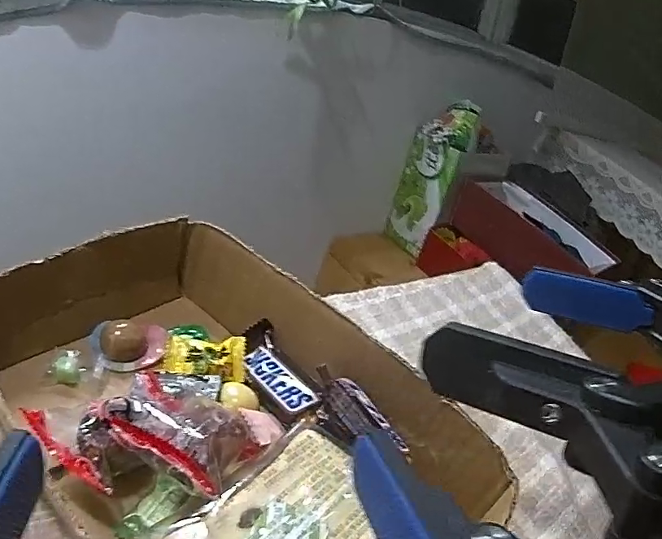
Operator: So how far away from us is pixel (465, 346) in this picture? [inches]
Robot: 4.7in.
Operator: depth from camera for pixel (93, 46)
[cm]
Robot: 53.2cm.
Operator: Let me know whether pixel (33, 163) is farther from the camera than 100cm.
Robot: No.
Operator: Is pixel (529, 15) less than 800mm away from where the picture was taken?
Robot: No.
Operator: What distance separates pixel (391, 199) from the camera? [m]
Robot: 1.040m.
